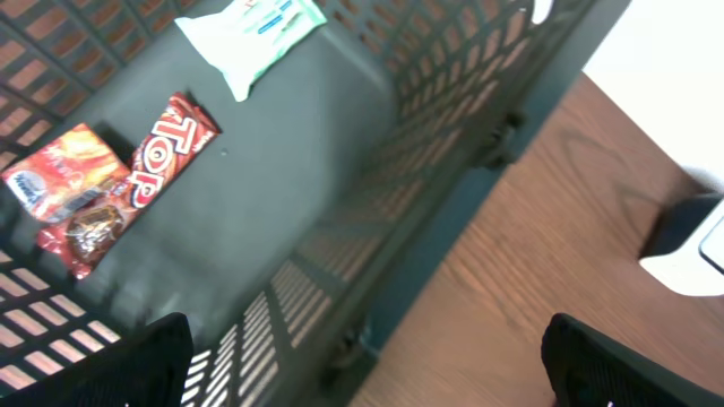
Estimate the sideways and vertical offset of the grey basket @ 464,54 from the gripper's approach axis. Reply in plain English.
To center the grey basket @ 464,54 on the tool axis, the gripper moves 3.0 inches right and 2.0 inches up.
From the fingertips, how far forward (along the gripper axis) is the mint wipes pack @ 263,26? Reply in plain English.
The approach depth from the fingertips to the mint wipes pack @ 263,26 is about 11.9 inches.
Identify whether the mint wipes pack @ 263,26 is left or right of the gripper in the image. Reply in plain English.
For alignment with the mint wipes pack @ 263,26, the direction of travel is left.
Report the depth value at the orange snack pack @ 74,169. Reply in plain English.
The distance from the camera to the orange snack pack @ 74,169 is 10.2 inches.
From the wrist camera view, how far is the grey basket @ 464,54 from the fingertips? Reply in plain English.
Straight-line range from the fingertips to the grey basket @ 464,54: 9.7 inches.
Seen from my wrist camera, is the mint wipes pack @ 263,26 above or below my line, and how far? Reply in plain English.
The TCP, moving up or down in the tool frame to center on the mint wipes pack @ 263,26, needs to go 2.8 inches up.
